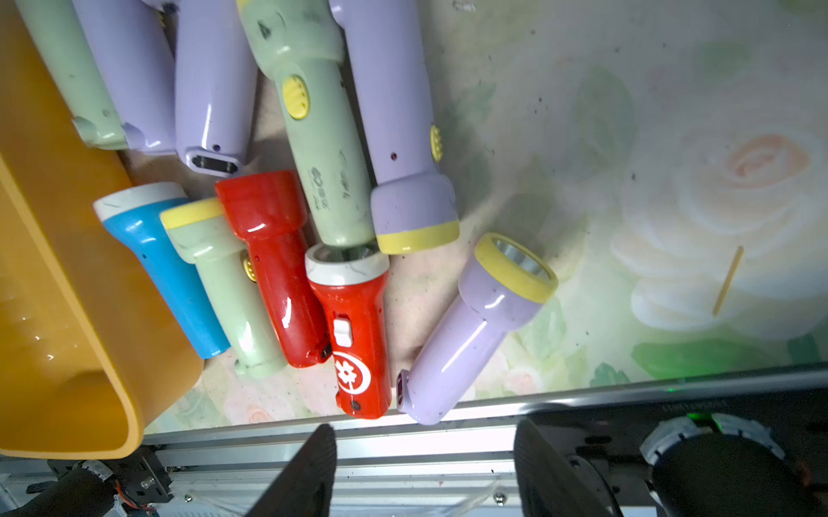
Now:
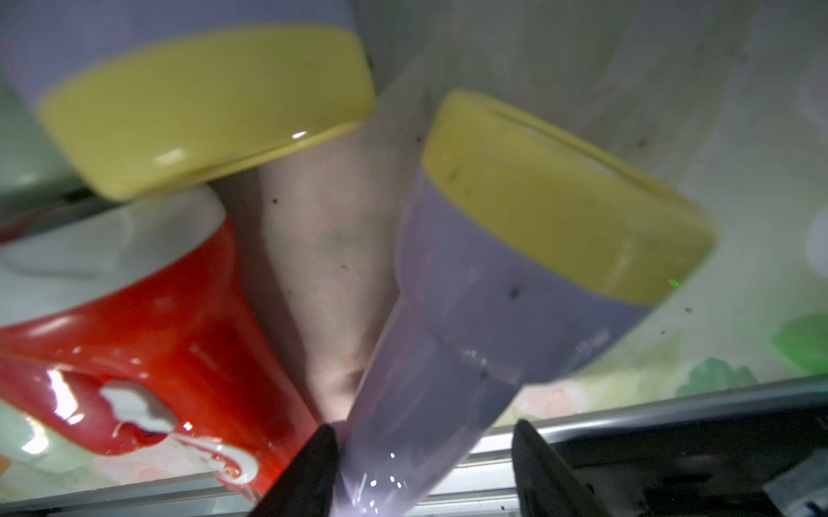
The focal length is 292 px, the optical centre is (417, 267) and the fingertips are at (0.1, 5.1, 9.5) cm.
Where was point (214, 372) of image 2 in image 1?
[369, 326]
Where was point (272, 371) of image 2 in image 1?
[384, 335]
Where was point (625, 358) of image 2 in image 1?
[561, 358]
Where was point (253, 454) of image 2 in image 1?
[370, 374]
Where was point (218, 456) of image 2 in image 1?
[357, 369]
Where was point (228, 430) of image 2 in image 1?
[367, 354]
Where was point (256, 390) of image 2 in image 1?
[379, 341]
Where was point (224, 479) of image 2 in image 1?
[347, 390]
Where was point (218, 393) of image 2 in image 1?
[368, 335]
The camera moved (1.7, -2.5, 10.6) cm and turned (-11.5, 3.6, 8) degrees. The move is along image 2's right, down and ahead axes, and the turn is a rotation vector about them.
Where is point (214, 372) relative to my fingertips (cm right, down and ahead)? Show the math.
Same point in image 1: (369, 326)
Lens distortion: small
Without the rotation = (369, 326) rotated by (11.5, -3.6, -8) degrees = (356, 274)
Parallax in x = 356 − 214 = 142 px
Pixels from centre = 356 − 417 = -61 px
Depth = (focal length × move right − pixels from centre × move ahead) ÷ parallax = (292 × 1.7 − (-61) × 10.6) ÷ 142 = (496.4 − (-646.6)) ÷ 142 = 1143 ÷ 142 = 8.0 cm
Right of the camera ≈ -5.6 cm
Down from the camera ≈ 2.7 cm
From the fingertips = (right, down, depth) − fingertips = (-5.6, 2.7, 8.0) − (0.1, 5.1, 9.5) = (-5.7, -2.4, -1.5) cm
Between the fingers? no
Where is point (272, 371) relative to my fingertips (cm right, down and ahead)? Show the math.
Same point in image 1: (384, 335)
Lens distortion: small
Without the rotation = (384, 335) rotated by (11.5, -3.6, -8) degrees = (372, 281)
Parallax in x = 372 − 272 = 100 px
Pixels from centre = 372 − 417 = -45 px
Depth = (focal length × move right − pixels from centre × move ahead) ÷ parallax = (292 × 1.7 − (-45) × 10.6) ÷ 100 = (496.4 − (-477)) ÷ 100 = 973.4 ÷ 100 = 9.7 cm
Right of the camera ≈ -4.9 cm
Down from the camera ≈ 3.2 cm
From the fingertips = (right, down, depth) − fingertips = (-4.9, 3.2, 9.7) − (0.1, 5.1, 9.5) = (-5.0, -1.9, 0.2) cm
Between the fingers? maybe
